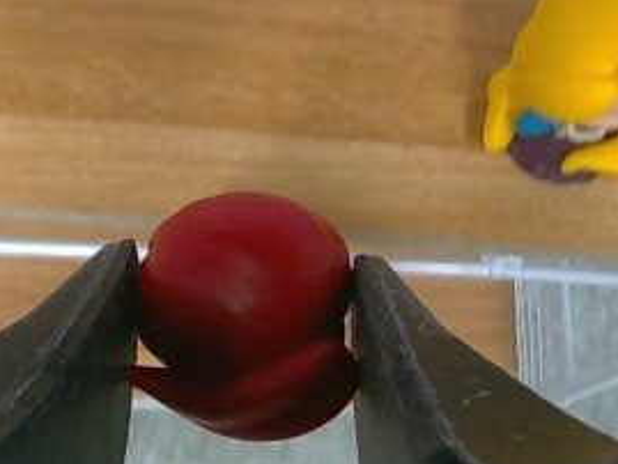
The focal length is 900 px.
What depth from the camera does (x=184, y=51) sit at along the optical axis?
0.211 m

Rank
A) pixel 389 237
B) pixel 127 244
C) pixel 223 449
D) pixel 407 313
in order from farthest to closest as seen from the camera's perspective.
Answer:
pixel 223 449 → pixel 389 237 → pixel 127 244 → pixel 407 313

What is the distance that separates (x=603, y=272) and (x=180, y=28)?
0.374ft

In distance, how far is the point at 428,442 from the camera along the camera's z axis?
0.248 feet

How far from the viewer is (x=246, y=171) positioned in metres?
0.203

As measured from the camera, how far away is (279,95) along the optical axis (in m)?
0.209

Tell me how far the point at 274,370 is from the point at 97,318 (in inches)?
1.13

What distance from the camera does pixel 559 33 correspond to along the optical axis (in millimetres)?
166

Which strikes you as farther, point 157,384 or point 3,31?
point 3,31

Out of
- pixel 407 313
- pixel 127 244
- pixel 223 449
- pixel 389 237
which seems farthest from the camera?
pixel 223 449

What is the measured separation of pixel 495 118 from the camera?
0.195 m

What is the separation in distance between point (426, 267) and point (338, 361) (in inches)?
3.17

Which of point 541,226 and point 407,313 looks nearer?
point 407,313

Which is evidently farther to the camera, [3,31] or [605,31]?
[3,31]

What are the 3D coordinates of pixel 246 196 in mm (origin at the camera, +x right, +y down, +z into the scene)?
(-10, -6, 142)

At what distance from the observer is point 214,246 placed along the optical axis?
0.132 meters

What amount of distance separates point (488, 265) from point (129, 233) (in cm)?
8.2

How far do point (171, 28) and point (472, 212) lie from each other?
0.083m

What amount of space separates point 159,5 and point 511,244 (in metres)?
0.100

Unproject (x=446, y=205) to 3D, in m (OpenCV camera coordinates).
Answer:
(0.031, -0.006, 0.203)

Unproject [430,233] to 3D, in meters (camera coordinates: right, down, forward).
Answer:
(0.027, 0.000, 0.202)

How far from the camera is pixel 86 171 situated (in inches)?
7.90

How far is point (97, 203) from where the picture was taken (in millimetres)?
199
